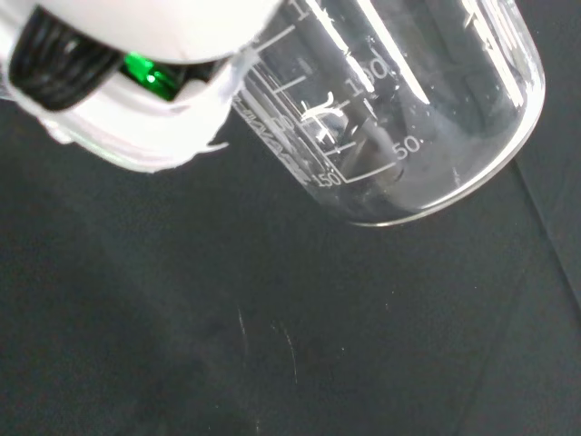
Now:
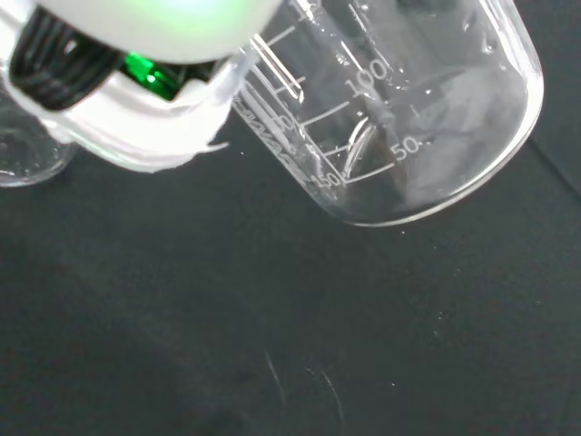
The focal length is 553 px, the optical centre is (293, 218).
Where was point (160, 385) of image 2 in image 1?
[136, 328]
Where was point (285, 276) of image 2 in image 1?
[267, 235]
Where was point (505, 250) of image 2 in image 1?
[458, 235]
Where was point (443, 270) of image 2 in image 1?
[404, 247]
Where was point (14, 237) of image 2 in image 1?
[10, 156]
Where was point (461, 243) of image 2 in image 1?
[424, 224]
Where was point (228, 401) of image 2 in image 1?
[197, 349]
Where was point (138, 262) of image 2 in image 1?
[131, 201]
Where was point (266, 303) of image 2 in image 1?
[246, 259]
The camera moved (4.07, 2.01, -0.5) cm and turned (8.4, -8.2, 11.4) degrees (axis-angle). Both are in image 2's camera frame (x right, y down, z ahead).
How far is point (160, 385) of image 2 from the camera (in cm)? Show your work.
Match in image 1: (136, 328)
Lens distortion: small
Corrected for the turn = (136, 328) rotated by (-8.4, 8.2, -11.4) degrees = (246, 433)
Parallax in x = 246 - 160 = 86 px
Pixels from centre = 246 - 293 = -47 px
Depth = (focal length * move right - pixels from centre * move ahead) / parallax = (553 * 4.07 - (-47) * (-0.5)) / 86 = (2250.71 - 23.5) / 86 = 2227.21 / 86 = 25.9 cm
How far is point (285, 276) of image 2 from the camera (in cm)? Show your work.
Match in image 1: (267, 235)
Lens distortion: small
Corrected for the turn = (267, 235) rotated by (-8.4, 8.2, -11.4) degrees = (358, 314)
Parallax in x = 358 - 285 = 73 px
Pixels from centre = 358 - 293 = 65 px
Depth = (focal length * move right - pixels from centre * move ahead) / parallax = (553 * 4.07 - 65 * (-0.5)) / 73 = (2250.71 - (-32.5)) / 73 = 2283.21 / 73 = 31.3 cm
